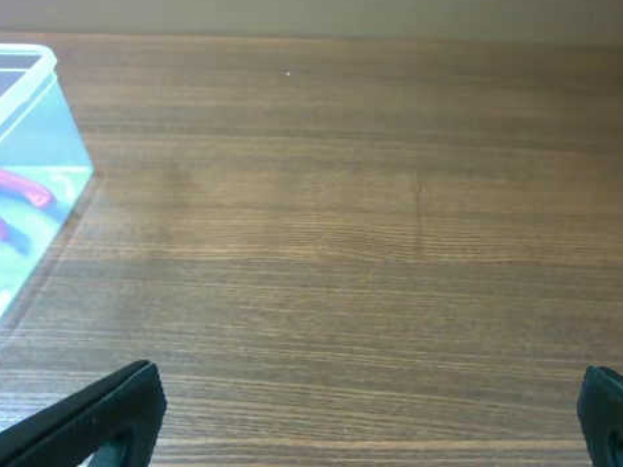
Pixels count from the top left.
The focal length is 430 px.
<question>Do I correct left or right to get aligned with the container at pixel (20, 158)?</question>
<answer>Pretty sure it's left.</answer>
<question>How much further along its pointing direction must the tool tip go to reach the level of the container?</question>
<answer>Roughly 20.1 cm ahead of the tips.</answer>
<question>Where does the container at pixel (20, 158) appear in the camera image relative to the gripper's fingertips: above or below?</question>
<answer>In the camera image, the container at pixel (20, 158) is above the gripper's fingertips.</answer>
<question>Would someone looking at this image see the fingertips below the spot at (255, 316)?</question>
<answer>Yes.</answer>
